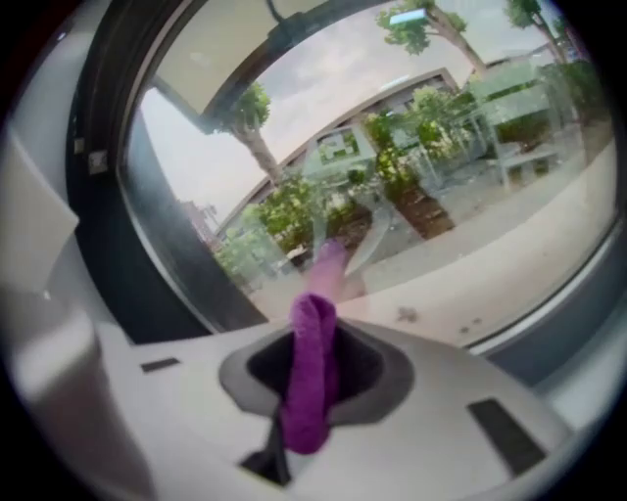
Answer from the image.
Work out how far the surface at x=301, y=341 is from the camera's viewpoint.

About 8.1 centimeters

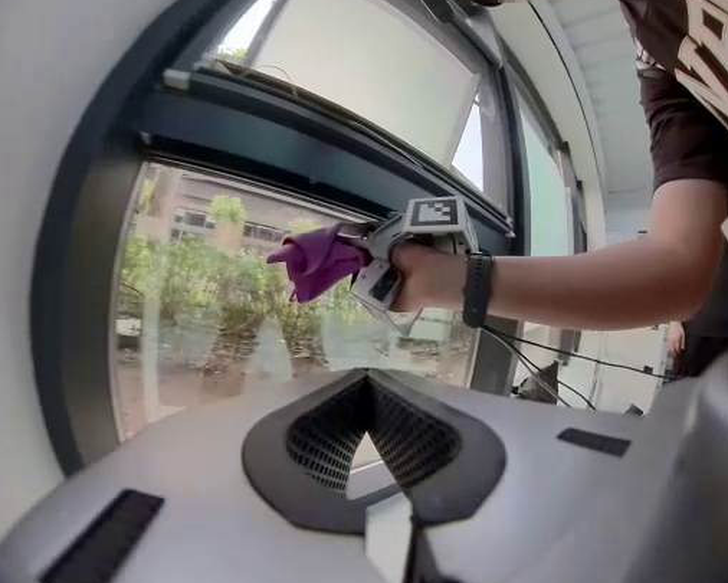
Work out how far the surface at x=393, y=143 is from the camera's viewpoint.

About 28.7 centimeters

